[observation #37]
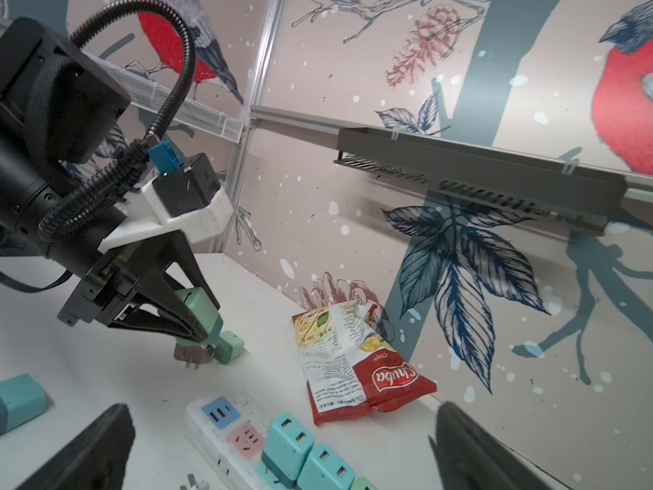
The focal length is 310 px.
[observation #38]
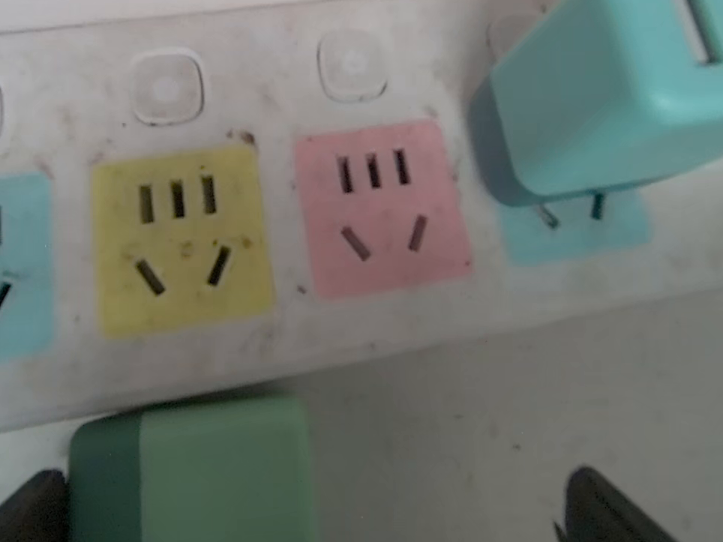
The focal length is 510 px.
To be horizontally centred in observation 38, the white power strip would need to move right.
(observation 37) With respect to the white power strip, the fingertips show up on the right side of the frame.
